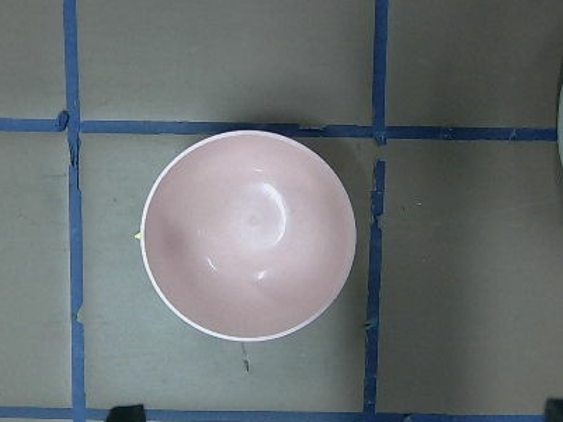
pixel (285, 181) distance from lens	50 cm
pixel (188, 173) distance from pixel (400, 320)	21 cm
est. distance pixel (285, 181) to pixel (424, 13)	17 cm
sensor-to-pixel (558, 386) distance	54 cm
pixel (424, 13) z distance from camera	49 cm
